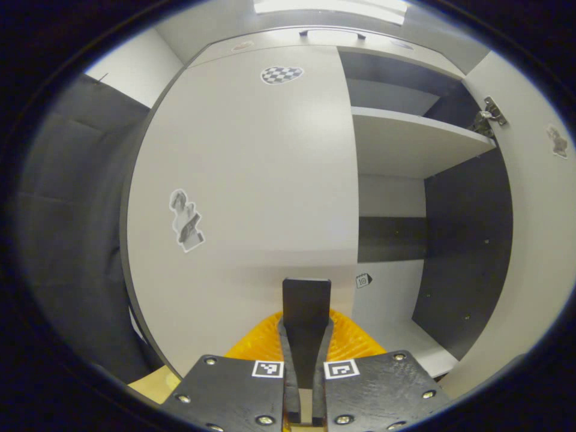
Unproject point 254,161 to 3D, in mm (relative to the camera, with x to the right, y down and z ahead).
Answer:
(-28, -49, 147)

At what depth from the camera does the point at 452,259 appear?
0.273 meters

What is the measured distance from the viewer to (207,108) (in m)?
0.162

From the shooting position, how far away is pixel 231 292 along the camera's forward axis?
0.141m

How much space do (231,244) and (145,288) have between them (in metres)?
0.134

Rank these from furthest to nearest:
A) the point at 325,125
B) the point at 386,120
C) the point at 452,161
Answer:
the point at 452,161
the point at 386,120
the point at 325,125

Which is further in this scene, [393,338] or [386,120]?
[393,338]

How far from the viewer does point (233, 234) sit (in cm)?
14.4

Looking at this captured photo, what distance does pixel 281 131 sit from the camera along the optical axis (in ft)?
0.482

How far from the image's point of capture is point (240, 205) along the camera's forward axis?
14.5 cm

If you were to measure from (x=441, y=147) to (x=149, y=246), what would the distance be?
1.347 feet

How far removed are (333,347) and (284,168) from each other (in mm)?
138

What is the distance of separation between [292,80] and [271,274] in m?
0.212

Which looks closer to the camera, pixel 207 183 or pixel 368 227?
pixel 207 183

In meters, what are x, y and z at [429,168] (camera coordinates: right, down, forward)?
(0.288, -0.113, 0.304)

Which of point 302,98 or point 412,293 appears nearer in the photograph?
point 302,98

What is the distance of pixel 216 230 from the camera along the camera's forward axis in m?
0.146

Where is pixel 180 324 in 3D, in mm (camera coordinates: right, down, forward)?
(-114, 125, 145)

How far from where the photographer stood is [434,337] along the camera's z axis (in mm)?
254

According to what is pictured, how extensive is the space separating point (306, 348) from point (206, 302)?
0.098 metres

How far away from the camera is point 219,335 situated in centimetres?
13.8

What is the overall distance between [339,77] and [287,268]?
21.9 centimetres

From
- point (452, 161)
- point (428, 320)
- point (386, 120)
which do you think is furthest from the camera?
point (428, 320)
